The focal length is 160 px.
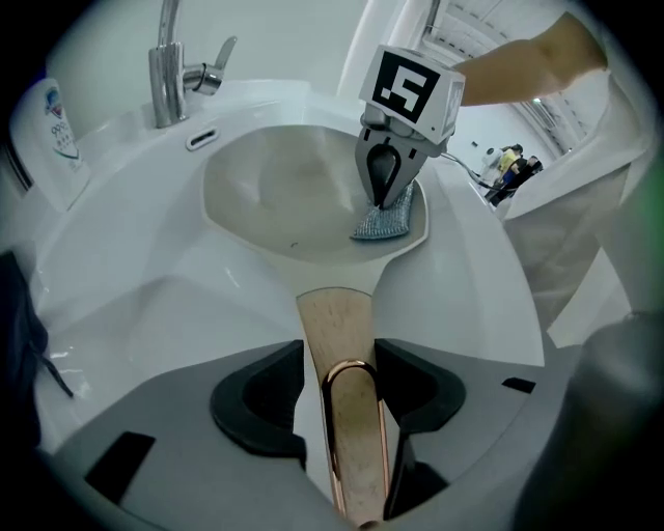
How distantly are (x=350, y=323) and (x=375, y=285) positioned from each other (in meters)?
0.037

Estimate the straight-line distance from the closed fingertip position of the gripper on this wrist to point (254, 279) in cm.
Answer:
13.3

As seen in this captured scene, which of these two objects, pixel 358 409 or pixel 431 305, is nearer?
pixel 358 409

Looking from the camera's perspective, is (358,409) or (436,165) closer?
(358,409)

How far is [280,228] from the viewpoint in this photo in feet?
0.742

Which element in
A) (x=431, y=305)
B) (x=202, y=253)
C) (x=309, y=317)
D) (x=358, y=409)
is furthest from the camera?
(x=202, y=253)

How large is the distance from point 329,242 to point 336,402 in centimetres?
19.5

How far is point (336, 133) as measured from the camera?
0.838 feet

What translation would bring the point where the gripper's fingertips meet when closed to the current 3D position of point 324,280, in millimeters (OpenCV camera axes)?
(-16, -42, 1)

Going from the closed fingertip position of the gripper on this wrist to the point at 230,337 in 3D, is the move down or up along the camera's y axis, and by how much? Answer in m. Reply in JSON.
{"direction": "down", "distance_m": 0.029}

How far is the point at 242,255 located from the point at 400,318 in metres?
0.200

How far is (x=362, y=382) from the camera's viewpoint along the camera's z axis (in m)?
0.070

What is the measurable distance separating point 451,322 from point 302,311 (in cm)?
12.8

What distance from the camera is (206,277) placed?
0.169 metres

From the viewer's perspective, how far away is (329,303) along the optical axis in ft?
0.332

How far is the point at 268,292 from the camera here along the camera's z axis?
176 millimetres

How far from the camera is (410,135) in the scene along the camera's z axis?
13.9 cm

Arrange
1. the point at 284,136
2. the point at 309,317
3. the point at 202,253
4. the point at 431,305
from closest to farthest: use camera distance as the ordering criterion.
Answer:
1. the point at 309,317
2. the point at 431,305
3. the point at 202,253
4. the point at 284,136

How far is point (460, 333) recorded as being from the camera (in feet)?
0.358

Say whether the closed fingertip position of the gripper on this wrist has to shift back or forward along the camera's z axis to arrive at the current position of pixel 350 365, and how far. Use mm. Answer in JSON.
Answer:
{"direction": "back", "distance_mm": 34}

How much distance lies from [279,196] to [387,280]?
8.60 inches

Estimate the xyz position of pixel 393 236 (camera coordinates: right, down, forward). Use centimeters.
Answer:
(7.9, -3.8, 20.3)

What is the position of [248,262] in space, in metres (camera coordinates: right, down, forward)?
(-0.111, -0.002, 0.186)

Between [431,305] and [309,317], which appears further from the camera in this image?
[431,305]

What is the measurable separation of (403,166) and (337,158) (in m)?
0.147

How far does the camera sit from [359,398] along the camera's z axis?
6.6 cm

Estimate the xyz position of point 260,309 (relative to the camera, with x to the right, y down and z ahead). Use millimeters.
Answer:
(-86, 52, 168)
